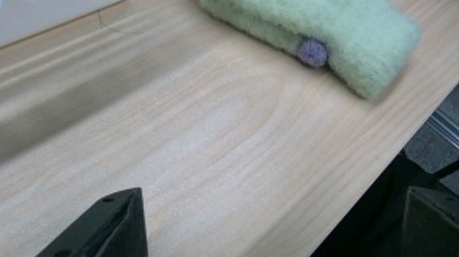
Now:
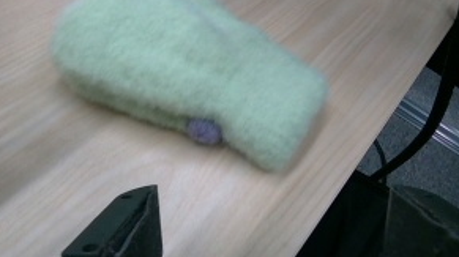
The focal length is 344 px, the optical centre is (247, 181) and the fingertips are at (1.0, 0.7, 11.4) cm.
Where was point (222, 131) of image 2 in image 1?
[331, 54]
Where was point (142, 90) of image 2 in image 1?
[270, 6]
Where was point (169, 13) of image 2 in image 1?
out of view
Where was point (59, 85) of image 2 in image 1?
[187, 0]
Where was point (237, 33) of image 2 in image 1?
out of view
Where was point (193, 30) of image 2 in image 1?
out of view
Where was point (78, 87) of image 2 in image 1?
[209, 0]
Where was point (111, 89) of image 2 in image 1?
[242, 2]
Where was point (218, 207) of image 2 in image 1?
[321, 119]
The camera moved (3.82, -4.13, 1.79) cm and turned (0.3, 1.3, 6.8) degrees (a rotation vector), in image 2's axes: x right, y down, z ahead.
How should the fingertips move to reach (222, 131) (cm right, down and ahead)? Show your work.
Match in image 1: (331, 54)
Lens distortion: small
Corrected for the turn = (331, 54) rotated by (-0.3, -1.3, -6.8) degrees = (307, 48)
Parallax in x = 307 - 222 = 85 px
Pixels from centre = 307 - 247 = 60 px
Depth = (focal length * move right - pixels from centre * move ahead) / parallax = (344 * 3.82 - 60 * 1.79) / 85 = (1314.08 - 107.4) / 85 = 1206.68 / 85 = 14.2 cm
Right of the camera = (x - centre x) * depth / focal length = (222 - 247) * 14.2 / 344 = -1.0 cm
Down from the camera = (y - centre y) * depth / focal length = (131 - 181) * 14.2 / 344 = -2.1 cm
From the fingertips = (right, down, depth) - fingertips = (-1.0, -2.1, 14.2) - (1.0, 0.7, 11.4) = (-2.0, -2.8, 2.8) cm
Between the fingers? no
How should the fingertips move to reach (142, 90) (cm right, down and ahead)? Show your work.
Match in image 1: (270, 6)
Lens distortion: small
Corrected for the turn = (270, 6) rotated by (-0.3, -1.3, -6.8) degrees = (241, 7)
Parallax in x = 241 - 142 = 99 px
Pixels from centre = 241 - 247 = -6 px
Depth = (focal length * move right - pixels from centre * move ahead) / parallax = (344 * 3.82 - (-6) * 1.79) / 99 = (1314.08 - (-10.74)) / 99 = 1324.82 / 99 = 13.4 cm
Right of the camera = (x - centre x) * depth / focal length = (142 - 247) * 13.4 / 344 = -4.1 cm
Down from the camera = (y - centre y) * depth / focal length = (90 - 181) * 13.4 / 344 = -3.5 cm
From the fingertips = (right, down, depth) - fingertips = (-4.1, -3.5, 13.4) - (1.0, 0.7, 11.4) = (-5.1, -4.2, 2.0) cm
Between the fingers? no
